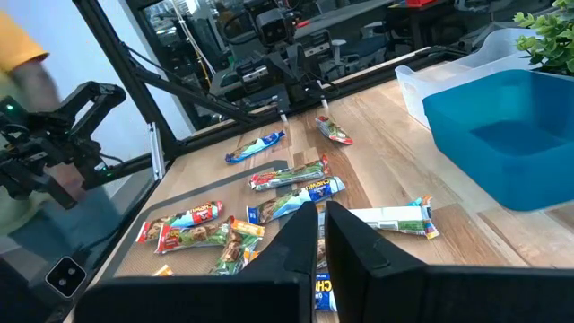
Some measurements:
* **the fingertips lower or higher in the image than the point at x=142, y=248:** higher
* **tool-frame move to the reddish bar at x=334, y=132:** 6 cm to the right, then 8 cm down, then 40 cm forward
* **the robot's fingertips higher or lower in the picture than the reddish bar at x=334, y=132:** lower
